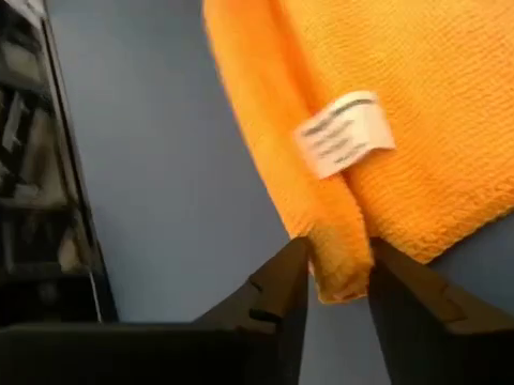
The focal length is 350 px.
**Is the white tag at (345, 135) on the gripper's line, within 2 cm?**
no

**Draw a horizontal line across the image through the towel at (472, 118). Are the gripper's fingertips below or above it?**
below

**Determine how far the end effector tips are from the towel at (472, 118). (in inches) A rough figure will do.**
2 in

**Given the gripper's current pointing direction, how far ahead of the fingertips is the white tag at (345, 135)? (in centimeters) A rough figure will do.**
1 cm

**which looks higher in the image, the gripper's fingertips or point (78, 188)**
point (78, 188)

